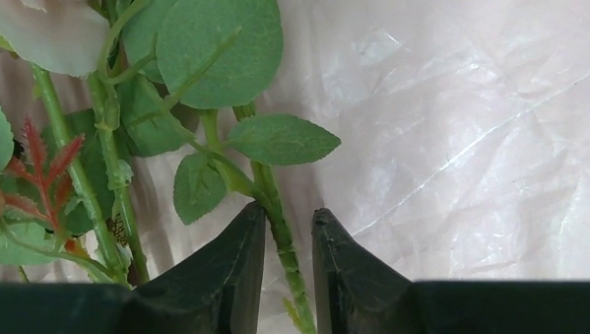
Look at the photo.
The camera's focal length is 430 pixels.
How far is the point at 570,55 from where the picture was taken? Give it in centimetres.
13.6 cm.
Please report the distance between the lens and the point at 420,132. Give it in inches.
5.6 in.
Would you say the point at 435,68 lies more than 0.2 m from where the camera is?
No.
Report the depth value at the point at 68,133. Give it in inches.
5.0 in.
